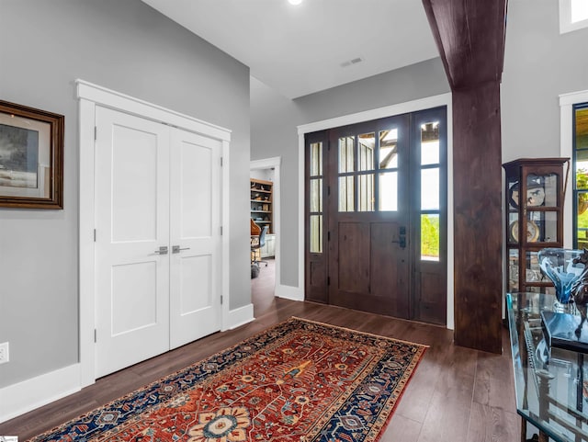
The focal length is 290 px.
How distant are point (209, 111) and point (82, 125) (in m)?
1.21

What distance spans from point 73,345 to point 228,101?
2.62m

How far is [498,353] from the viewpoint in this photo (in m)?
2.51

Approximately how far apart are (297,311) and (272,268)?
12.0 feet

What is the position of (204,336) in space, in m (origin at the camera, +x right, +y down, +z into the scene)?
(-0.91, 1.17, 2.93)

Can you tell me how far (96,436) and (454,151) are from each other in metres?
3.32

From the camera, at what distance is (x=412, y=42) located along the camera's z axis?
9.68ft

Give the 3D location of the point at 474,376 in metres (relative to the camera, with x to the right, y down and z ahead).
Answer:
(1.34, 1.15, 2.15)

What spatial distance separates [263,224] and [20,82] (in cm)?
732

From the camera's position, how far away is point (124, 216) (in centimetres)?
231

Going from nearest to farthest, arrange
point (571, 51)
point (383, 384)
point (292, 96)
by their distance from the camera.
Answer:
point (383, 384), point (571, 51), point (292, 96)

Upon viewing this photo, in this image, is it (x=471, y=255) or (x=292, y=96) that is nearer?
(x=471, y=255)

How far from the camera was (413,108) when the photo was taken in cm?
332

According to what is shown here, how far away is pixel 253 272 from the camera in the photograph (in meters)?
6.36

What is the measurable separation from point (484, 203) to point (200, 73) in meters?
2.95

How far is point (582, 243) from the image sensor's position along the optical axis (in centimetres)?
289

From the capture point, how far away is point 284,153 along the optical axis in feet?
14.6

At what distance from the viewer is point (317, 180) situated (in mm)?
4168

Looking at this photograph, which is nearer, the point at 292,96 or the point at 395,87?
the point at 395,87

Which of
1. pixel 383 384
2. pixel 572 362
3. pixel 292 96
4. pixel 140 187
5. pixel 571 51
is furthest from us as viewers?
pixel 292 96

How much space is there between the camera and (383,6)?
2.47 meters

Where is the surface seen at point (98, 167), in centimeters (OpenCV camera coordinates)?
(-145, -40, 215)

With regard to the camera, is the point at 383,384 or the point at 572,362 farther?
the point at 383,384
